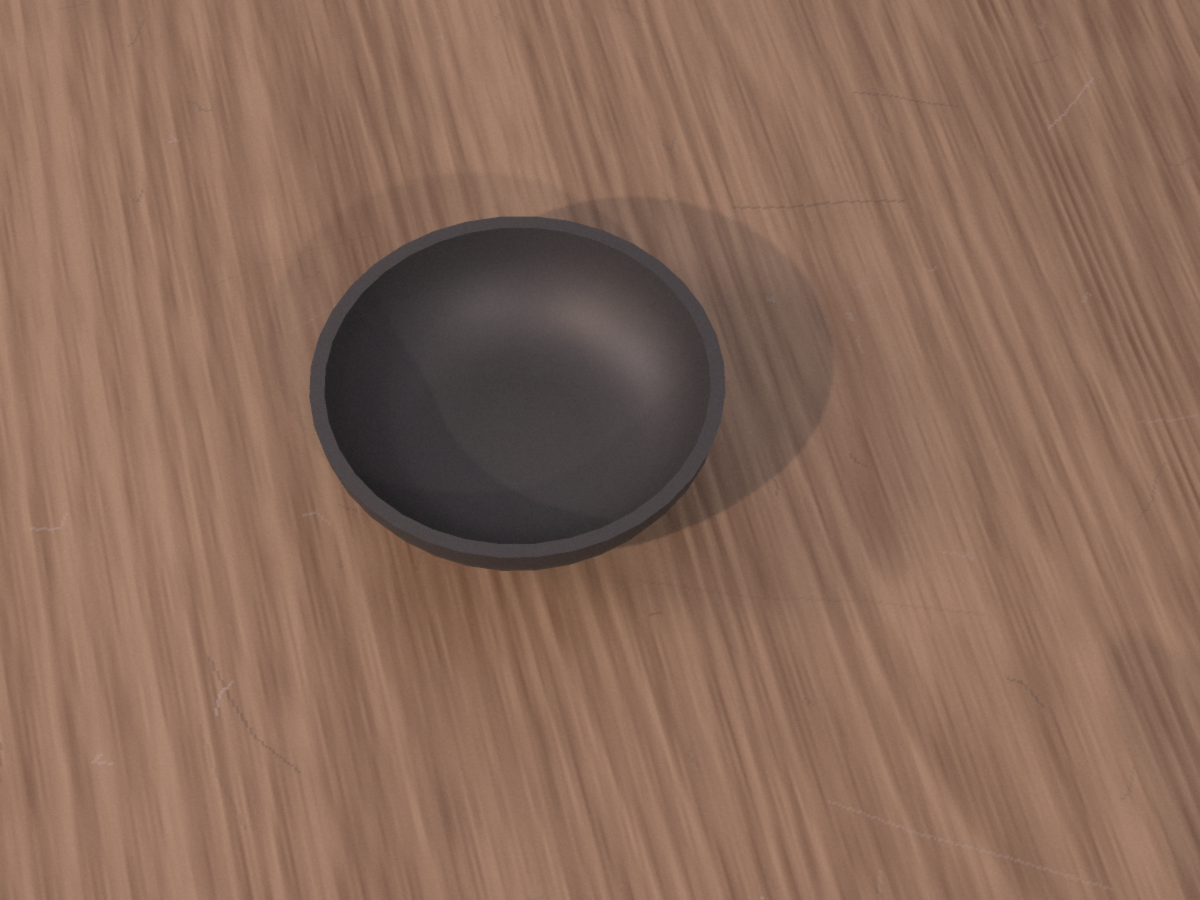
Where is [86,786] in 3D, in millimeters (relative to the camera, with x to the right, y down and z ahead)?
(-98, 64, 544)

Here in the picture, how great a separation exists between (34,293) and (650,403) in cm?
13.5

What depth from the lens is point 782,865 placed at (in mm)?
535

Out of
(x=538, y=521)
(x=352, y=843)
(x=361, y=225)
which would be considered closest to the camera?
(x=352, y=843)

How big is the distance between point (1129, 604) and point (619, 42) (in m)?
0.179

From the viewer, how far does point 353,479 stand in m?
0.552

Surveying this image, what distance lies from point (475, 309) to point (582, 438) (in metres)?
0.037

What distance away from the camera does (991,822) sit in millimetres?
540

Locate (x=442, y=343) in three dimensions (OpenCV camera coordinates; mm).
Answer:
(-33, -22, 593)

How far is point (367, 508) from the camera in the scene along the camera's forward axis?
0.550 meters

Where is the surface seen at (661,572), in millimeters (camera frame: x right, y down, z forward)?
(12, 25, 571)

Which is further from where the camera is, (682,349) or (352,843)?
(682,349)

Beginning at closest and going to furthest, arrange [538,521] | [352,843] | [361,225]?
[352,843]
[538,521]
[361,225]

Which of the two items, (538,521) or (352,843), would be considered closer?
(352,843)

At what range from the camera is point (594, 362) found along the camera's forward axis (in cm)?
59.3

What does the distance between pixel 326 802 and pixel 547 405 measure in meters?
0.098

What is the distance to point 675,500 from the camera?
1.818ft

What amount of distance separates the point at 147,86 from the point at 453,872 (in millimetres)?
207

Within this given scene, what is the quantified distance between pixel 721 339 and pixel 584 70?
80 millimetres

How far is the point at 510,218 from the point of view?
23.15 inches

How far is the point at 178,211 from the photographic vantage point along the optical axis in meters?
0.621

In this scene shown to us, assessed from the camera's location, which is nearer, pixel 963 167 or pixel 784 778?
pixel 784 778

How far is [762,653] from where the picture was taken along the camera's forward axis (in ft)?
1.839
